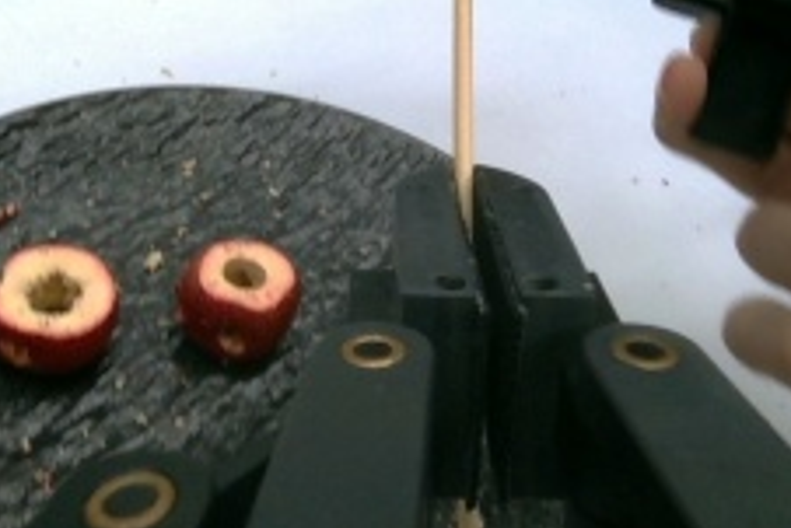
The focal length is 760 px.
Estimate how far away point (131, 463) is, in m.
0.062
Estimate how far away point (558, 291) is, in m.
0.076
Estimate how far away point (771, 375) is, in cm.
14.1
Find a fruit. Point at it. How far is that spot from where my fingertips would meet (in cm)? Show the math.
Where the fingertips would meet: at (450, 239), depth ≈ 11.4 cm
Fruit: at (54, 288), depth ≈ 17.8 cm
Forward = object depth - fingertip depth = 17.8 - 11.4 = 6.4 cm
Right of the fingertips ≈ -8.7 cm
Down from the fingertips ≈ 1.6 cm
Distance = √(forward² + right² + down²) = √(6.4² + (-8.7)² + 1.6²) = 10.9 cm
